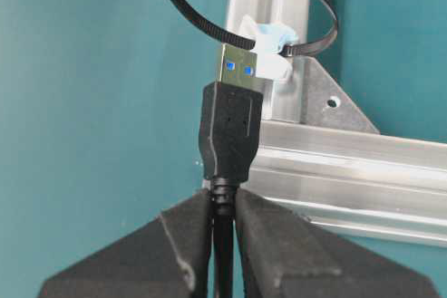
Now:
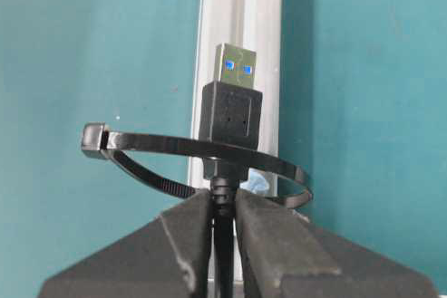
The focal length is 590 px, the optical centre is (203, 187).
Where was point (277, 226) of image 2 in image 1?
on the gripper
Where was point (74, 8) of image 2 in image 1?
out of view
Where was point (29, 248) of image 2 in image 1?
[76, 100]
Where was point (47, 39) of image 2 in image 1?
out of view
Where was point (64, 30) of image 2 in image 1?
out of view
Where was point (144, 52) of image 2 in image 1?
out of view
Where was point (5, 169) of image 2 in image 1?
[58, 32]
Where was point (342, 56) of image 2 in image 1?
out of view
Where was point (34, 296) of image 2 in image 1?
[79, 141]
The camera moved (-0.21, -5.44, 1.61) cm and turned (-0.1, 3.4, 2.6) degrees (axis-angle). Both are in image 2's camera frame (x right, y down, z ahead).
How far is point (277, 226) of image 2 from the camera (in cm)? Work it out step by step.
Same point in image 1: it moves with the camera, so can't triangulate
Estimated depth ≈ 11.2 cm
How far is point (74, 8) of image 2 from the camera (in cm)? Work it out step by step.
Same point in image 1: out of view, so can't triangulate
Estimated depth ≈ 24.6 cm
